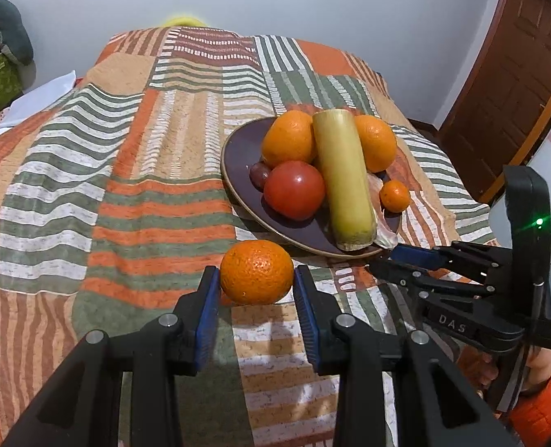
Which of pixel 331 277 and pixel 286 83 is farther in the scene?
pixel 286 83

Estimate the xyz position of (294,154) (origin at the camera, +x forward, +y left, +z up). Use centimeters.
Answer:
(20.5, -1.6, 5.8)

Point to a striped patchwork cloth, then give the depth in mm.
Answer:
(115, 191), 184 mm

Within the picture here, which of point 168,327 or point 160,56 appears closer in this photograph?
point 168,327

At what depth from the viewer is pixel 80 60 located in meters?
0.787

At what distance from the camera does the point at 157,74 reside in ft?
1.041

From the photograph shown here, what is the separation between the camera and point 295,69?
421 mm

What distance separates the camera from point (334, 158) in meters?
0.183

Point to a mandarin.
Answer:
[256, 273]

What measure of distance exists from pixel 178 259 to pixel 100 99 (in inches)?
10.17

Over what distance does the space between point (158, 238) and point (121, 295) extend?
0.052m

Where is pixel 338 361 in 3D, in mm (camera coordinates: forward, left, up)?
(66, -19, -42)

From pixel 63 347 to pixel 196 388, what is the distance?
9.3 cm

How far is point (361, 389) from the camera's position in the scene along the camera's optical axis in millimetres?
50

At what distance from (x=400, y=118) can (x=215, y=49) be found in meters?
0.408

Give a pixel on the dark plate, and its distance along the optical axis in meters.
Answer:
[241, 150], 0.242 meters

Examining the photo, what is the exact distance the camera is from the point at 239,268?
10.8cm

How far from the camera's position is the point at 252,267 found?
0.356 ft

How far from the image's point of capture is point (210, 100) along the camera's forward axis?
30.9 cm

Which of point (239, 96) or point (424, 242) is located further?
point (239, 96)

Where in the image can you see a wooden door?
[511,89]
